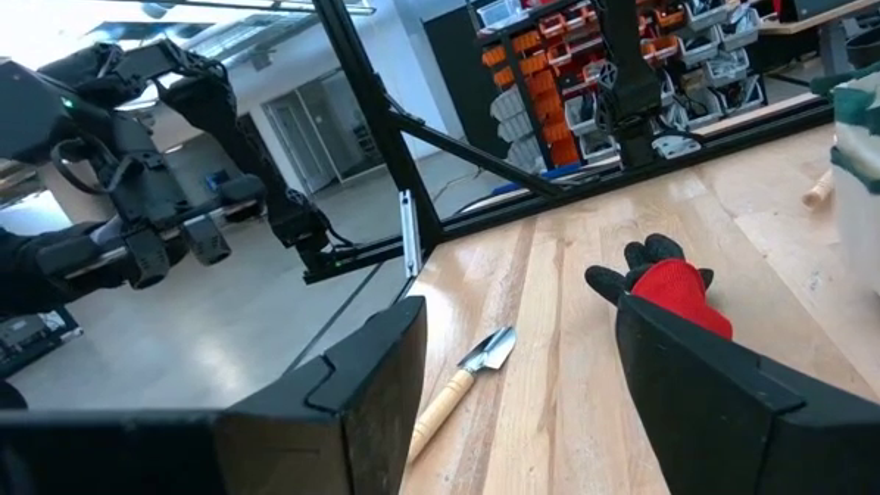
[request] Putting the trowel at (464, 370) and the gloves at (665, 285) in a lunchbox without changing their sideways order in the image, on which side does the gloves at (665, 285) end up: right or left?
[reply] right
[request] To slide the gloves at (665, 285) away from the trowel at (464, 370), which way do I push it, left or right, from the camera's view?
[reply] right
